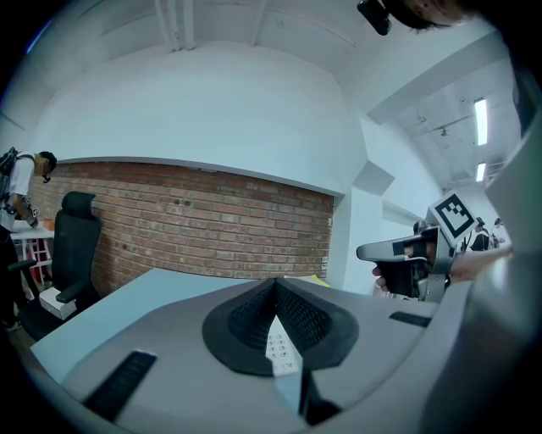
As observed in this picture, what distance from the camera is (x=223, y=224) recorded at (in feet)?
2.517

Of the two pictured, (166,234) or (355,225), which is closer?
(166,234)

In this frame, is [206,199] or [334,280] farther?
[334,280]

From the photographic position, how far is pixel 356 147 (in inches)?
30.61

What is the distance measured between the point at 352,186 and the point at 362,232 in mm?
344

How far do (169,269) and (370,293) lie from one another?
154.3cm

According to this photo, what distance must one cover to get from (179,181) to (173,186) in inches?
2.17

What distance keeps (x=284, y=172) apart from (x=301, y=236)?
18.31 inches

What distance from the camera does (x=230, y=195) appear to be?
2.585 ft

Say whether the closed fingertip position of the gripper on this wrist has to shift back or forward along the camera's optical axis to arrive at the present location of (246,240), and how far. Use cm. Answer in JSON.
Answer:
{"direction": "forward", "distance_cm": 68.9}

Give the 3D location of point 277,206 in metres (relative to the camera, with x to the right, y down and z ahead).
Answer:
(0.033, -0.065, 0.870)

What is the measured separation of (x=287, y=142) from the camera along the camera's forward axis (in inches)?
30.22

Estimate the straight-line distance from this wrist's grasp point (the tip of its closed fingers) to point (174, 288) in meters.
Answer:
0.686

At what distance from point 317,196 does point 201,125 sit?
94.2 centimetres

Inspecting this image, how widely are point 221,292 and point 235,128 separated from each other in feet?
2.832

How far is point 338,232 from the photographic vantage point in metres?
0.909

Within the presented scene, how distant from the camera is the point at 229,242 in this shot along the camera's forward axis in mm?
770

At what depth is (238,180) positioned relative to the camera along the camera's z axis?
2.638 feet

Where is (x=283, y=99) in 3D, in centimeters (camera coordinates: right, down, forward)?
(8.3, -89.6, 78.2)

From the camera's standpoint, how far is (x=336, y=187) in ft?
2.815

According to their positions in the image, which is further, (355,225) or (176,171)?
(355,225)

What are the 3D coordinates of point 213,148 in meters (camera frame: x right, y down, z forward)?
(-0.333, -0.381, 0.641)

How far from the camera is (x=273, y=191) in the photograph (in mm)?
867

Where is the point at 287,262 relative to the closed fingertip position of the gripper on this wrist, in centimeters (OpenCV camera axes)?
(9.8, 27.5, 75.7)

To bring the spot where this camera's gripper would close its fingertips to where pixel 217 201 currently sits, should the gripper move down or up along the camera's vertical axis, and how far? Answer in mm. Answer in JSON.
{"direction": "up", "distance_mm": 145}
